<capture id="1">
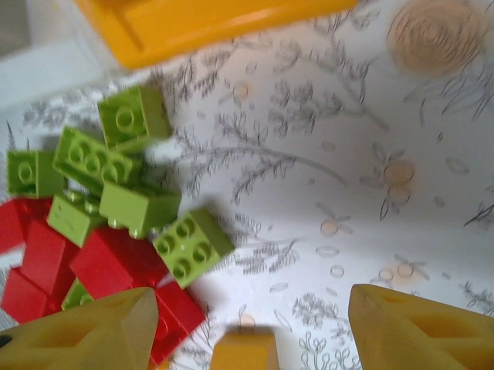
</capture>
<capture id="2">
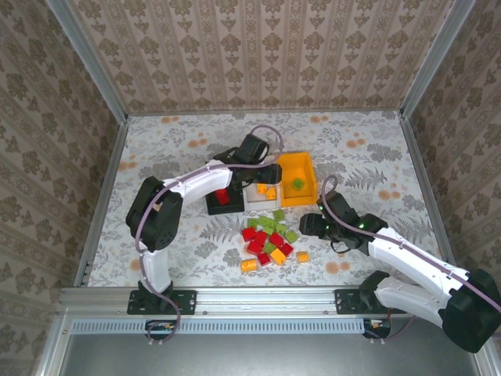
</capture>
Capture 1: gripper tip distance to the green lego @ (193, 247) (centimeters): 7
